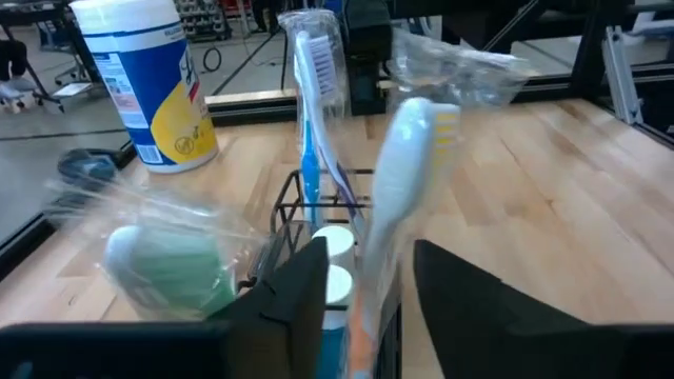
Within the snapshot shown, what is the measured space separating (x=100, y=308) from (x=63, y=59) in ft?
14.131

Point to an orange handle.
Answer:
(361, 342)

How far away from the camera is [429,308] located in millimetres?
91

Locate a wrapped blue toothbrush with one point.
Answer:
(314,95)

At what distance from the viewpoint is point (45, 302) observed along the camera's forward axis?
0.299 m

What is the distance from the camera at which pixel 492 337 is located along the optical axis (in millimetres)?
62

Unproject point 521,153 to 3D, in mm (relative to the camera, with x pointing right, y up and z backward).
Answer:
(245, 54, -457)

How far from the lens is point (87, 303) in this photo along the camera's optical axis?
292mm

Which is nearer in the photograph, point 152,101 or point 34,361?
point 34,361

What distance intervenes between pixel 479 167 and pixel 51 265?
490 millimetres

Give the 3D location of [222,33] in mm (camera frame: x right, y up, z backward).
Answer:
(-1341, 1835, -3882)

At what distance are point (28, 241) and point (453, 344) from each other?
18.02 inches

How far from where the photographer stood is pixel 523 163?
434 mm

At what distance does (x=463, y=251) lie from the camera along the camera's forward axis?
1.007 feet

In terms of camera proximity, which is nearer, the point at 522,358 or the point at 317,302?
the point at 522,358

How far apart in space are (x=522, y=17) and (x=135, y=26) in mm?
388

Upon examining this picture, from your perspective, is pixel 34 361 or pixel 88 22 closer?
pixel 34 361

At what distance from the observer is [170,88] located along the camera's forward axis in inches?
16.36

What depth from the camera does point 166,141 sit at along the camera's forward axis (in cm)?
44.4
